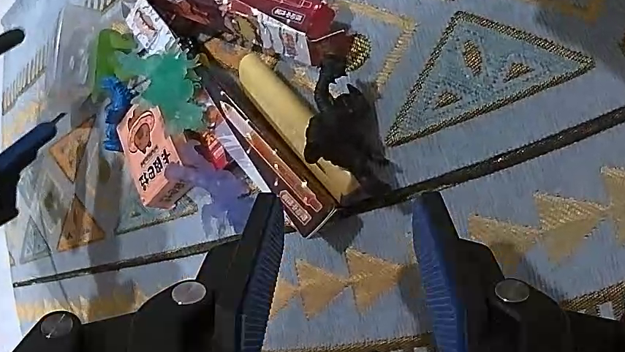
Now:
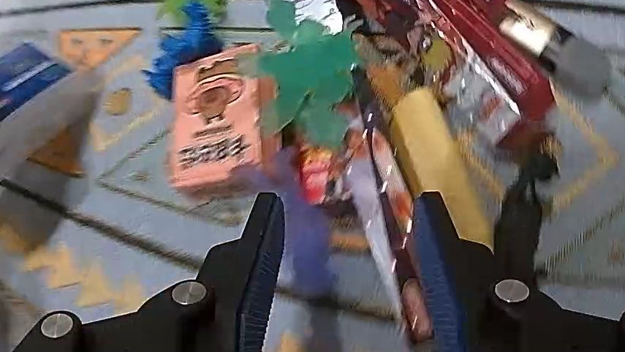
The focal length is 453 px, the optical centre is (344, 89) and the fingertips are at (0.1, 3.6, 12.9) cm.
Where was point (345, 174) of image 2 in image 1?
[219, 138]
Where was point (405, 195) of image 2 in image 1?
[261, 133]
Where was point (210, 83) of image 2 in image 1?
[136, 126]
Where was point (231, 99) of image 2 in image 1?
[150, 129]
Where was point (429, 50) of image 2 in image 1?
[239, 27]
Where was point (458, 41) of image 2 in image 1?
[249, 11]
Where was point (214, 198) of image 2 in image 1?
[177, 200]
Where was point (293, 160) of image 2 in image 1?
[198, 147]
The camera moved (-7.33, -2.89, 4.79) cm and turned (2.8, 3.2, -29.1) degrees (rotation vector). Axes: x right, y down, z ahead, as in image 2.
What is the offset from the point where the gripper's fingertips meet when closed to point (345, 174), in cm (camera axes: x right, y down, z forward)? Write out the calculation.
Same point in image 1: (219, 138)
Lens distortion: small
Without the rotation = (219, 138) rotated by (-2.8, -3.2, 29.1) degrees = (178, 86)
Parallax in x = 178 − 345 = -167 px
Pixels from centre = 178 − 344 = -166 px
Depth = (focal length × move right − pixels from centre × move ahead) / parallax = (453 × (-7.33) − (-166) × 4.79) / (-167) = (-3320.49 − (-795.14)) / (-167) = -2525.35 / (-167) = 15.1 cm
Right of the camera = (x − centre x) × depth / focal length = (345 − 344) × 15.1 / 453 = 0.0 cm
Down from the camera = (y − centre y) × depth / focal length = (174 − 89) × 15.1 / 453 = 2.8 cm
From the fingertips = (right, down, depth) − fingertips = (0.0, 2.8, 15.1) − (0.1, 3.6, 12.9) = (-0.1, -0.8, 2.2) cm
Would the fingertips close on that exact spot? no
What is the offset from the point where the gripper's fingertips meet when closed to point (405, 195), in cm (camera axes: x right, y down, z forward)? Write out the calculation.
Same point in image 1: (261, 133)
Lens distortion: small
Without the rotation = (261, 133) rotated by (-2.8, -3.2, 29.1) degrees = (219, 102)
Parallax in x = 219 − 405 = -186 px
Pixels from centre = 219 − 344 = -125 px
Depth = (focal length × move right − pixels from centre × move ahead) / parallax = (453 × (-7.33) − (-125) × 4.79) / (-186) = (-3320.49 − (-598.75)) / (-186) = -2721.74 / (-186) = 14.6 cm
Right of the camera = (x − centre x) × depth / focal length = (405 − 344) × 14.6 / 453 = 2.0 cm
Down from the camera = (y − centre y) × depth / focal length = (195 − 89) × 14.6 / 453 = 3.4 cm
From the fingertips = (right, down, depth) − fingertips = (2.0, 3.4, 14.6) − (0.1, 3.6, 12.9) = (1.9, -0.2, 1.7) cm
Would the fingertips close on that exact spot? no
